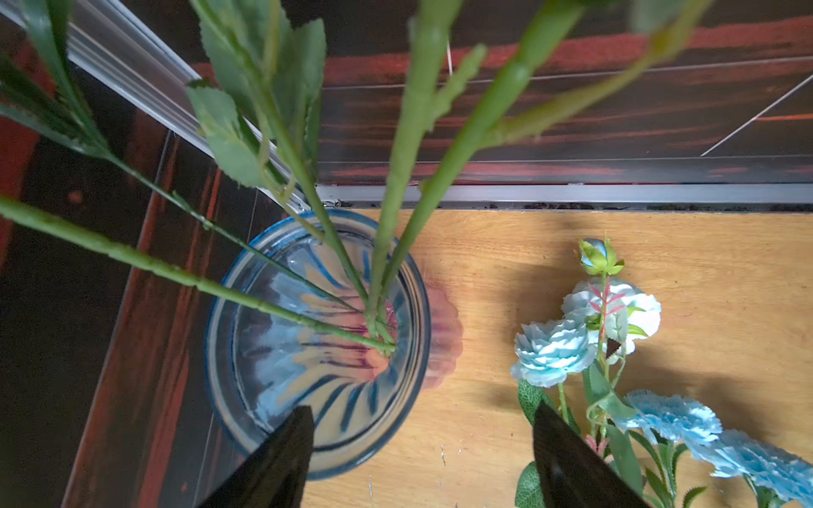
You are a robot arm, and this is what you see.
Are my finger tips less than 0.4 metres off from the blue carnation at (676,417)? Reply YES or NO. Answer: YES.
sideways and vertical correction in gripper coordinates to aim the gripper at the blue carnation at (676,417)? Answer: 0.208 metres to the right, 0.122 metres down.
